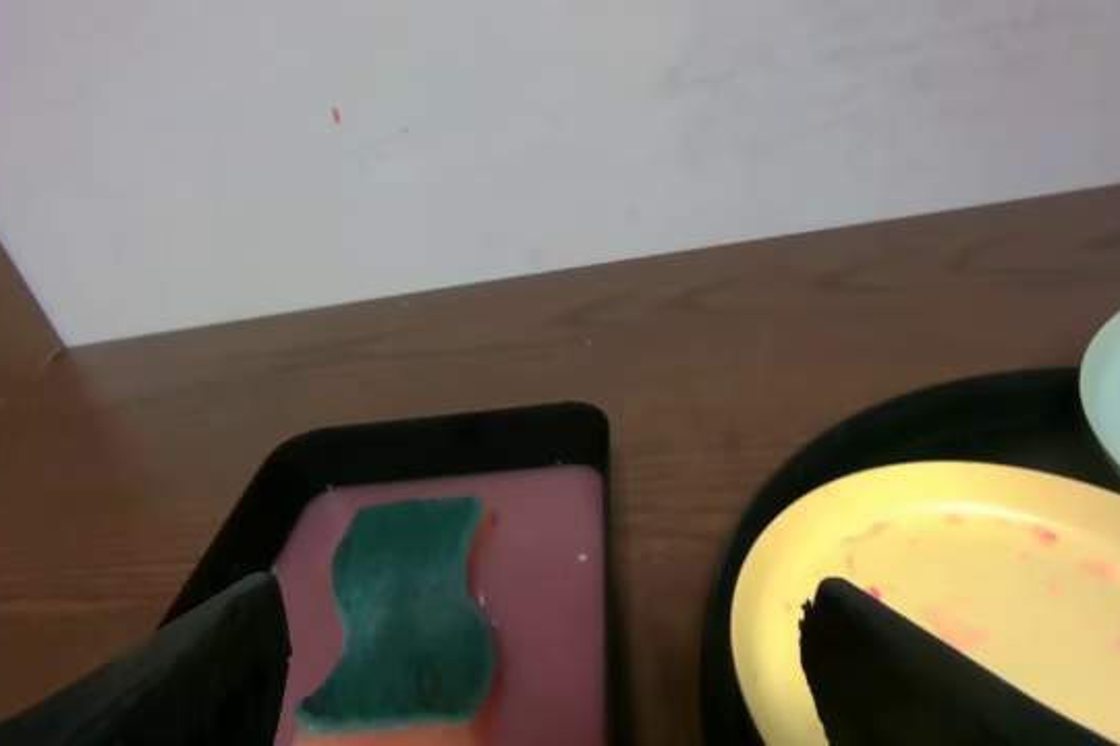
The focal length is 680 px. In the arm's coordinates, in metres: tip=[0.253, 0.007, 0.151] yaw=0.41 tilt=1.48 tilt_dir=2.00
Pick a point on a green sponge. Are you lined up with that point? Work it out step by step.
Green sponge: at (409, 680)
Spot straight below the gripper: below the picture
Offset right in the picture ≈ -0.074 m
Offset up in the picture ≈ 0.087 m
Picture right, in the arm's axes = (cos(yaw), sin(yaw)) = (cos(0.41), sin(0.41)) = (0.917, 0.399)
Picture up, in the arm's axes = (-sin(yaw), cos(yaw)) = (-0.399, 0.917)
Move = offset right × picture right + offset up × picture up = -0.074 × (0.917, 0.399) + 0.087 × (-0.399, 0.917) = (-0.103, 0.050) m
Goal = tip + move = (0.253, 0.007) + (-0.103, 0.050) = (0.150, 0.057) m
Length of the move = √((-0.103)² + 0.050²) = 0.114 m
Lined up (within 0.02 m)? 0.114 ≥ 0.02, so no
